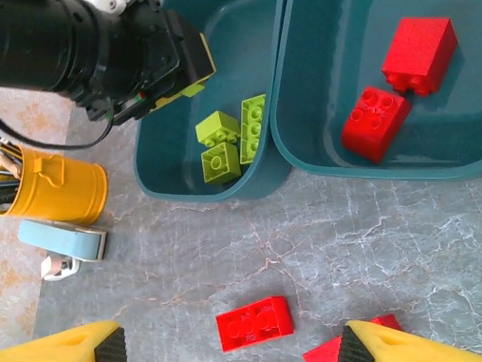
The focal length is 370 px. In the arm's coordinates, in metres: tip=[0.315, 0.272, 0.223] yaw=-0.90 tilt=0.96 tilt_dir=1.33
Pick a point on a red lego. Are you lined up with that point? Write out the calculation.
Red lego: at (254, 322)
Going straight down, the gripper lands at: (436, 309)
Error right in the picture ≈ -0.131 m
Error up in the picture ≈ -0.012 m
Picture right, in the arm's axes = (cos(yaw), sin(yaw)) = (cos(-0.90), sin(-0.90)) = (0.622, -0.783)
Picture up, in the arm's axes = (-sin(yaw), cos(yaw)) = (0.783, 0.622)
Move = error right × picture right + error up × picture up = -0.131 × (0.622, -0.783) + (-0.012) × (0.783, 0.622) = (-0.091, 0.095) m
New position = tip + move = (0.315, 0.272) + (-0.091, 0.095) = (0.224, 0.367) m
Distance to move = √((-0.091)² + 0.095²) = 0.132 m
Lined up (within 0.02 m)? 0.132 ≥ 0.02, so no
